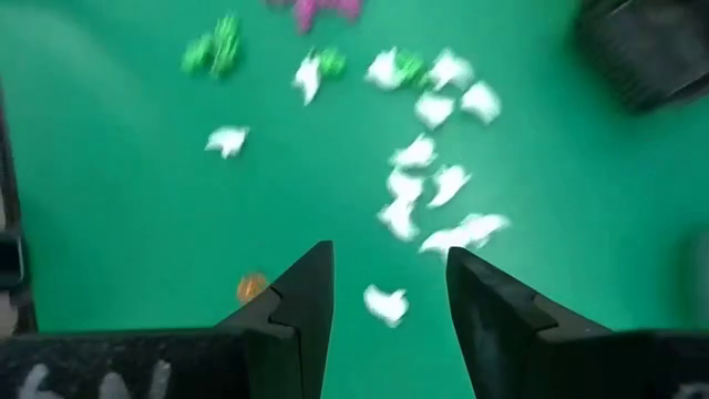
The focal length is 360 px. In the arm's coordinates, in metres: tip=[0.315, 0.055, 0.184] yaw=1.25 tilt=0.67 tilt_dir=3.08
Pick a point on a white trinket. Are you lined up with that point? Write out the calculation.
White trinket: pixel (386, 304)
Where the gripper would land if lowered vertically: (417, 288)
Error right in the image: about -0.024 m
Error up in the image: about -0.012 m
Image right, in the arm's axes = (cos(yaw), sin(yaw)) = (cos(1.25), sin(1.25)) = (0.315, 0.949)
Image up, in the arm's axes = (-sin(yaw), cos(yaw)) = (-0.949, 0.315)
Move = error right * image right + error up * image up = -0.024 * (0.315, 0.949) + (-0.012) * (-0.949, 0.315) = (0.004, -0.027) m
New position = tip + move = (0.315, 0.055) + (0.004, -0.027) = (0.319, 0.028) m
Distance to move = sqrt(0.004^2 + (-0.027)^2) = 0.027 m
Lined up (within 0.02 m)? 0.027 >= 0.02, so no
